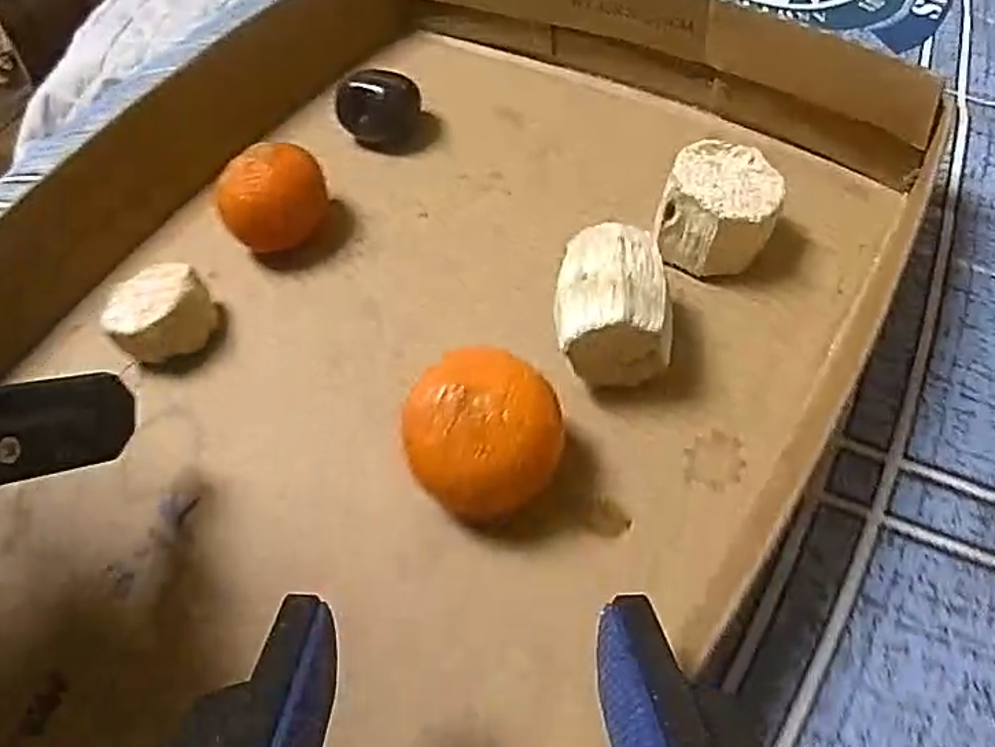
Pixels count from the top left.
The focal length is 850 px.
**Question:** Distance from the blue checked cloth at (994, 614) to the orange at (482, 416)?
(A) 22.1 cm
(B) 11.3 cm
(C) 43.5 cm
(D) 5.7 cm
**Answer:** (B) 11.3 cm

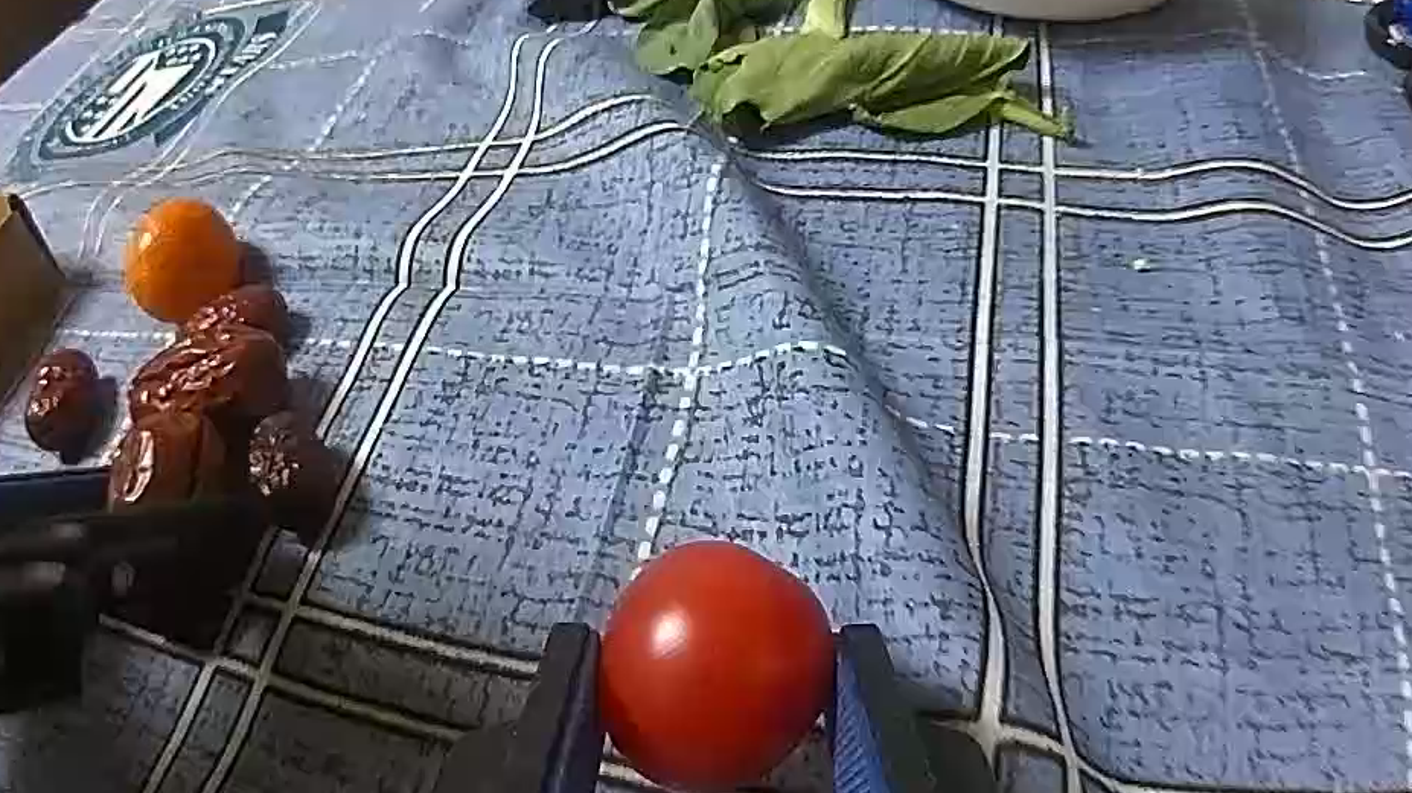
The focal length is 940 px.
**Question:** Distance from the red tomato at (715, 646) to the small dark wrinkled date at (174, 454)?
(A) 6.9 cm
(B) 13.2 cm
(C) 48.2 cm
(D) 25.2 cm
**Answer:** (B) 13.2 cm

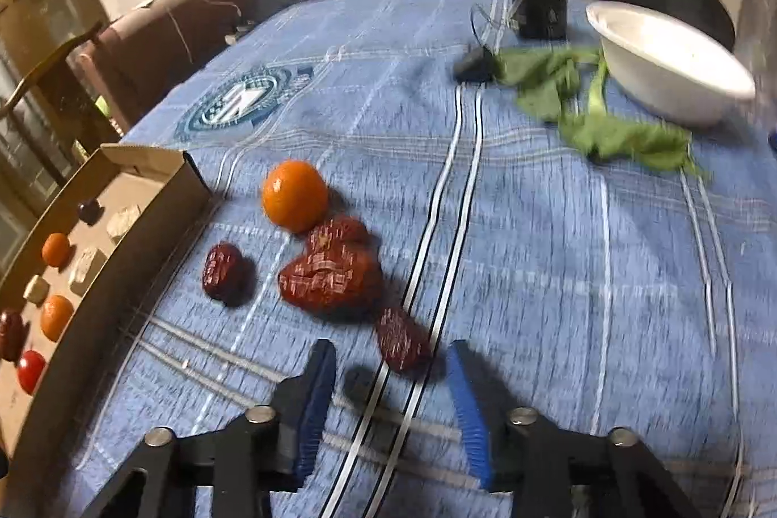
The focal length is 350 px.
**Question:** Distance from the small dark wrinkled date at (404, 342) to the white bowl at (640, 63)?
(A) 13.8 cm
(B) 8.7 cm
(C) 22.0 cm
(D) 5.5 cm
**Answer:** (C) 22.0 cm

